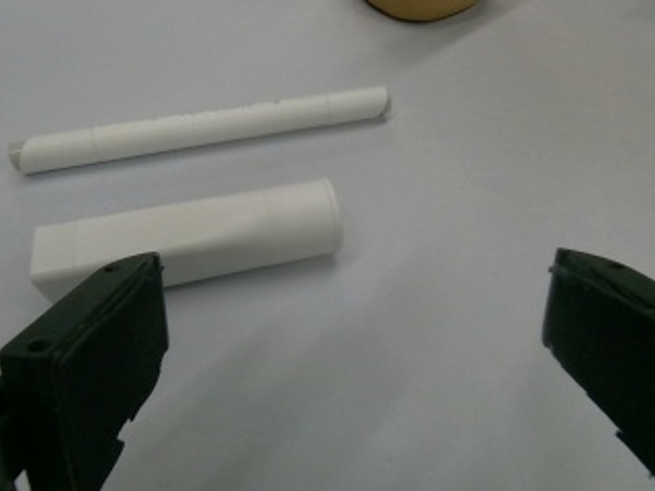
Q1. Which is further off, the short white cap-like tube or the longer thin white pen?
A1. longer thin white pen

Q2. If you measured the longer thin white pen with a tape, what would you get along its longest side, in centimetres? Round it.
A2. 14

